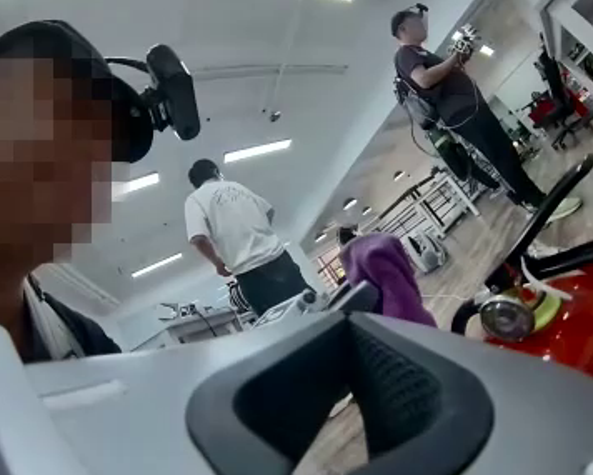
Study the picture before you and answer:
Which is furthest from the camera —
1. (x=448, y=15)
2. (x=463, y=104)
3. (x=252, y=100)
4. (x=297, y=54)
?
(x=252, y=100)

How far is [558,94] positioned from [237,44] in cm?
414.2

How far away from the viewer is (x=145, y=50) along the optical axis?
2.180 metres

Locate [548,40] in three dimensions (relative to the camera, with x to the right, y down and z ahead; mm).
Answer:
(973, -750, 485)

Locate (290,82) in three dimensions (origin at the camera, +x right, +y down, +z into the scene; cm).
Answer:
(-17.7, -246.1, 361.0)

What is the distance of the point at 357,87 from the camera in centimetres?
383.9

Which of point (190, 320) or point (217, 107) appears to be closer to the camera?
point (190, 320)

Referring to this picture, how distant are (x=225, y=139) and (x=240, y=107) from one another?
73.0cm

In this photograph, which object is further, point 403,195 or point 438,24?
point 403,195

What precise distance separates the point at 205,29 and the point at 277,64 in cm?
123.7

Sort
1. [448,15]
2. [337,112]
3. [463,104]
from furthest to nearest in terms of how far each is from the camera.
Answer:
1. [337,112]
2. [448,15]
3. [463,104]

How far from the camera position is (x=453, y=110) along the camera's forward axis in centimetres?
116.9

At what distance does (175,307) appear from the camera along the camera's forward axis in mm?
1354

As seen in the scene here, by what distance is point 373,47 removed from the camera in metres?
3.212

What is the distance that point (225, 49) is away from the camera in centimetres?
263.6

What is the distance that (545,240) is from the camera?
90.5 cm

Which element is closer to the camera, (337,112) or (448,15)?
(448,15)

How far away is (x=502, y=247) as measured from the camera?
1.351m

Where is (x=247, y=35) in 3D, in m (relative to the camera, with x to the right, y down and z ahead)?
(-0.732, -2.451, 2.577)

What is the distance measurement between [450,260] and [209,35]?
11.789ft

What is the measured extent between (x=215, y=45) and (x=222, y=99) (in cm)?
90.5

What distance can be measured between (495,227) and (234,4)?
3.610m

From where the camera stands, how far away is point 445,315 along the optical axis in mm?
1201
